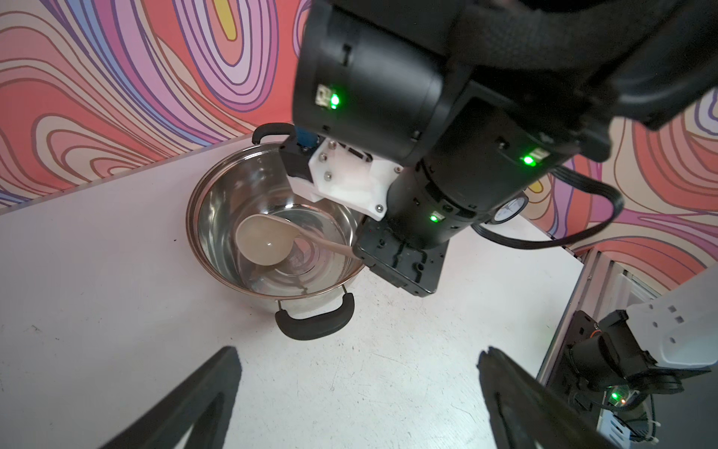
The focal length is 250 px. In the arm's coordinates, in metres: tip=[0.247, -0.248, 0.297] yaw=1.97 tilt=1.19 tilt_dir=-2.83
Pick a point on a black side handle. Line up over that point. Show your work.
Black side handle: at (318, 326)
Spot straight below the gripper: (316, 424)
Offset right in the image ~ -0.012 m
Offset up in the image ~ 0.067 m
Image right, in the arm's axes = (cos(yaw), sin(yaw)) = (cos(1.97), sin(1.97)) = (-0.389, 0.921)
Image up, in the arm's axes = (-sin(yaw), cos(yaw)) = (-0.921, -0.389)
Move = offset right * image right + offset up * image up = -0.012 * (-0.389, 0.921) + 0.067 * (-0.921, -0.389) = (-0.057, -0.037) m
New position = tip + move = (0.247, -0.248) + (-0.057, -0.037) = (0.190, -0.285) m
Length of the move = sqrt((-0.057)**2 + (-0.037)**2) = 0.068 m
Already lined up (within 0.02 m)? 0.068 >= 0.02, so no
